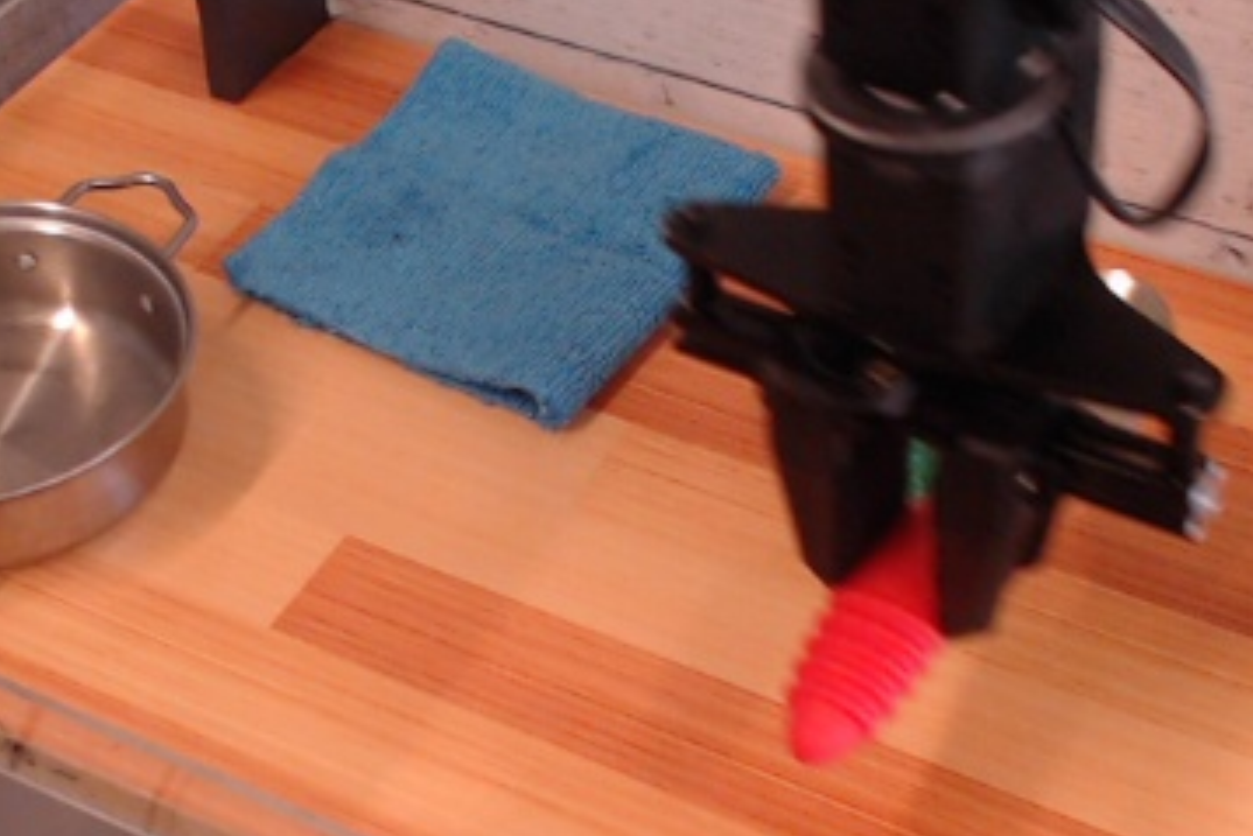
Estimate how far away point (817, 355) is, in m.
0.368
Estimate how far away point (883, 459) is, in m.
0.394
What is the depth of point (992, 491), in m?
0.354
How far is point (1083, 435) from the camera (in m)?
0.353
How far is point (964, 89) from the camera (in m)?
0.310
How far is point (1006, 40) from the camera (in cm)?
31.1
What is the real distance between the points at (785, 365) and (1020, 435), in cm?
4.4
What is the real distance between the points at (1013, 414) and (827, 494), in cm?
4.2
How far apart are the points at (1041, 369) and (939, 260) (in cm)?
2.4
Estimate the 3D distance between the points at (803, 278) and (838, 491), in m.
0.042
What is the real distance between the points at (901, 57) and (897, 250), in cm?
3.5
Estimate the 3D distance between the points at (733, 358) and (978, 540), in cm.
5.7
